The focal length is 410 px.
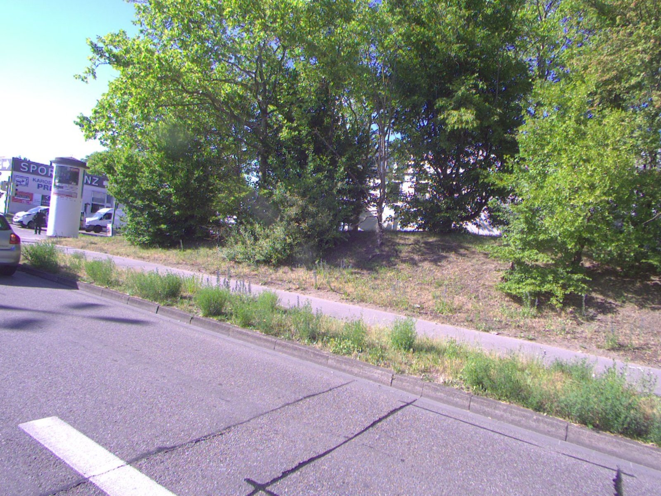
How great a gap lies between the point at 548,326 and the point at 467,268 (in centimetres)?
359

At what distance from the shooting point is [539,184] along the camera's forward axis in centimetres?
999

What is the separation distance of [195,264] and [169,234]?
4455 millimetres

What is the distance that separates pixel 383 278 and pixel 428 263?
1662mm

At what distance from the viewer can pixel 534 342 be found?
26.2 feet

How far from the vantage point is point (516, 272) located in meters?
10.1

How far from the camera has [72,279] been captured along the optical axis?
10185mm

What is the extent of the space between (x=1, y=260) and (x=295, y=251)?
25.0ft

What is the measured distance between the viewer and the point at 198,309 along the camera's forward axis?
25.7ft

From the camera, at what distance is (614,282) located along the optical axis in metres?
10.0

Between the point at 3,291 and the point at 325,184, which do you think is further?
the point at 325,184

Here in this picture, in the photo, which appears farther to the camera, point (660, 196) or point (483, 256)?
point (483, 256)

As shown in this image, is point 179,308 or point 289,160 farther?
point 289,160

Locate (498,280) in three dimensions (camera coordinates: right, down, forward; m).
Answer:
(4.52, 0.83, 10.71)

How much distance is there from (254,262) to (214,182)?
3.78 meters

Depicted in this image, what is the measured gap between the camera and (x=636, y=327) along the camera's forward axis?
27.1 feet

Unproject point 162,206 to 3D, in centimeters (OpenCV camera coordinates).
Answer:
(-688, -162, 1724)

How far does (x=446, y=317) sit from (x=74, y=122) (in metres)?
24.6

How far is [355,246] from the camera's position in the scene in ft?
48.4

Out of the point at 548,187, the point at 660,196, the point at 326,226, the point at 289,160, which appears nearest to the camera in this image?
the point at 660,196

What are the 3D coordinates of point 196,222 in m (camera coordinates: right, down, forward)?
(-5.50, -0.98, 17.14)

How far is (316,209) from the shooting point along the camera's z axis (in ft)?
47.6

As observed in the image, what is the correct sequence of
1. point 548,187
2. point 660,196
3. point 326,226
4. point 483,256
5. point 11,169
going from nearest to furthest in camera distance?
1. point 660,196
2. point 548,187
3. point 483,256
4. point 326,226
5. point 11,169
